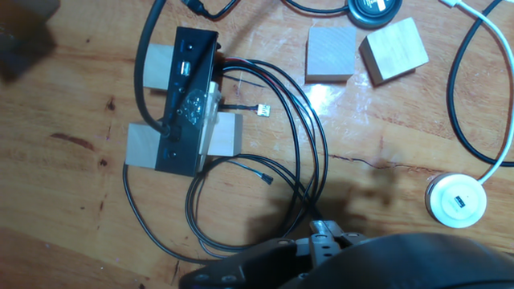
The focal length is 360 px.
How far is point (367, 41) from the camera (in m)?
0.381
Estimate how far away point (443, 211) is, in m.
0.402
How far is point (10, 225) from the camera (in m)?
0.485
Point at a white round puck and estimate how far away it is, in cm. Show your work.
Position in the image: (455, 197)
Edges: (455, 173), (455, 227)
Size in the image = 227 - 173 = 54 px
Real size ≈ 6.0 cm
Depth = focal length × real size / size in the image = 360 × 6.0 / 54 = 40.0 cm
